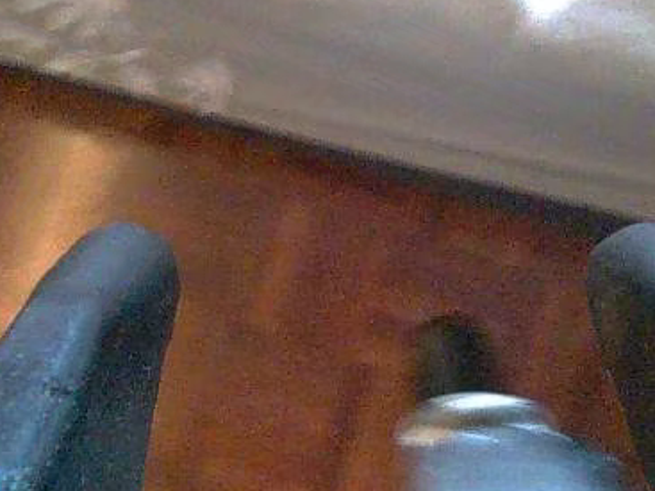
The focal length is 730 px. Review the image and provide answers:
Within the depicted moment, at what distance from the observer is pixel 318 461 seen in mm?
680

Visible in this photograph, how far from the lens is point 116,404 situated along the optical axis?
75mm

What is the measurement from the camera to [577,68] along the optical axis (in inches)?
10.41

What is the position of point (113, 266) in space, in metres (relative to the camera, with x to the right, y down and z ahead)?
(-0.025, 0.002, 0.084)

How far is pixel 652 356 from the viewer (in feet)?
0.28

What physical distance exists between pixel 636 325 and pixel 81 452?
0.215ft

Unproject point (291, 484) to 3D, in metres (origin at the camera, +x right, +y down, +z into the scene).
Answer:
(-0.034, 0.225, 0.683)

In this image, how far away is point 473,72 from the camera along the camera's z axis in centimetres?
29.0

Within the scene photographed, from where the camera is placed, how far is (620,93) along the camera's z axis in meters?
0.27

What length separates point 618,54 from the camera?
253 millimetres

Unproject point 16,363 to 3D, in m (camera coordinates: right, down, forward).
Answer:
(-0.028, 0.011, 0.065)

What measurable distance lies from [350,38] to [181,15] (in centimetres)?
8.6

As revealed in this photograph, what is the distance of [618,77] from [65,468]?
25.3 centimetres

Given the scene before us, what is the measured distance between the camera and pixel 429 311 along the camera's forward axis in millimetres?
673

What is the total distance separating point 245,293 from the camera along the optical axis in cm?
68.1
